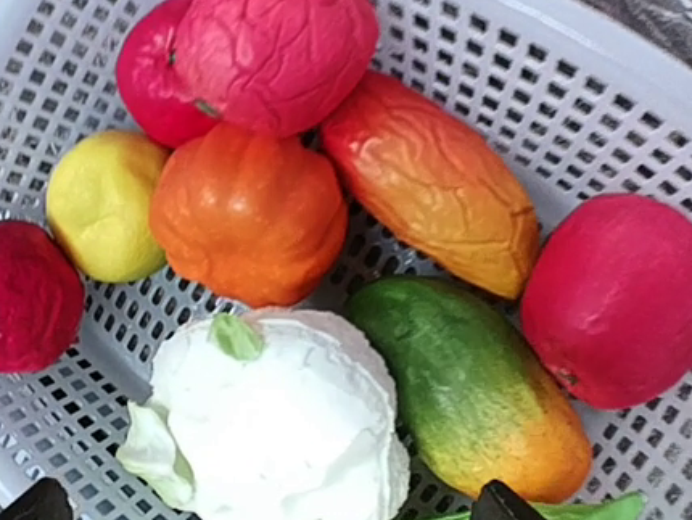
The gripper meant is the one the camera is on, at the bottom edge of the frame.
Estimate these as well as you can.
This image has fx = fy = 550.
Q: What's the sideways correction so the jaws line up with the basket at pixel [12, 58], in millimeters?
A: 119 left
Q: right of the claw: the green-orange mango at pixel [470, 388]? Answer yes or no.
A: Yes.
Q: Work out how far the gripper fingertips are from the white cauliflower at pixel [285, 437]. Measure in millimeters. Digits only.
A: 79
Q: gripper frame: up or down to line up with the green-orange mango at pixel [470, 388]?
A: down
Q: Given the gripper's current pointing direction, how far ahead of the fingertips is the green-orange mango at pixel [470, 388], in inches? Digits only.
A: 3.0
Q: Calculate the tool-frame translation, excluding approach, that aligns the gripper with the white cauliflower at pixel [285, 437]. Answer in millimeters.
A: 5 right / 46 down
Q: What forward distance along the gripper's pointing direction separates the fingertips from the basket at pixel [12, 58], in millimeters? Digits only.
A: 175
